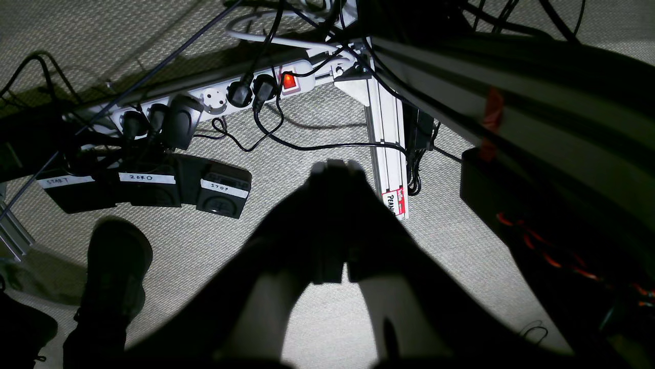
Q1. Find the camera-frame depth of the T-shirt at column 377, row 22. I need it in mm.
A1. No T-shirt visible

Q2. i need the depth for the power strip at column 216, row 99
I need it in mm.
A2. ~456 millimetres

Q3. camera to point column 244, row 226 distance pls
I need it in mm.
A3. ~690 millimetres

